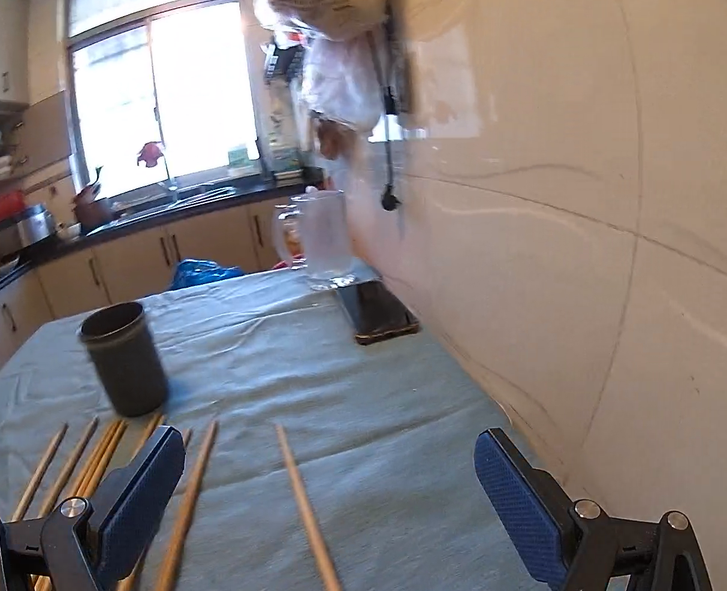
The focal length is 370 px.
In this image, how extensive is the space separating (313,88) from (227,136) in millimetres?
1464

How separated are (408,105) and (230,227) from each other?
3.580 ft

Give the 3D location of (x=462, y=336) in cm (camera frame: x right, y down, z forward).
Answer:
(17.8, 7.1, 63.6)

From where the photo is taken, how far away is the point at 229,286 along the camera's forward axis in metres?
0.65

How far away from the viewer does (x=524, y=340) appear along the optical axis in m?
0.46

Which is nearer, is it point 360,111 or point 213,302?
point 213,302

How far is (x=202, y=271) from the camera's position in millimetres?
1017

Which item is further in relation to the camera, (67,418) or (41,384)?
(41,384)

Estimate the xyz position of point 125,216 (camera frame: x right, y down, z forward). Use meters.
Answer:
(-1.298, -0.470, 1.697)

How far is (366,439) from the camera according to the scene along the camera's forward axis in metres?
0.28

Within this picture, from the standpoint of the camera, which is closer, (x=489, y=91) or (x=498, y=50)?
(x=498, y=50)

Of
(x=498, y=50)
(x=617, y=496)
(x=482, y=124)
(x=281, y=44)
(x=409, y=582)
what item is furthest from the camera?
(x=281, y=44)

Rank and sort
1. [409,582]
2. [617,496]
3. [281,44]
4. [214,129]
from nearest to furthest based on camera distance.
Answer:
[409,582]
[617,496]
[281,44]
[214,129]

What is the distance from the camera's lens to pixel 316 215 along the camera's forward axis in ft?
1.81

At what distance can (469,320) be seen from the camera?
23.74 inches

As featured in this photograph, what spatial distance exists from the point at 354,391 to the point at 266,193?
1.33 metres

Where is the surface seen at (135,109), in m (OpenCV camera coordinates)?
(-1.316, -1.156, 1.686)

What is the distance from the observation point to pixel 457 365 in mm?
372

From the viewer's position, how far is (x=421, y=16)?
47.6cm

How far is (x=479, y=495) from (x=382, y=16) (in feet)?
2.36

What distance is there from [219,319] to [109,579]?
1.638 feet

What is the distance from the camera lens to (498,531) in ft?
0.62

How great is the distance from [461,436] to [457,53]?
491 mm
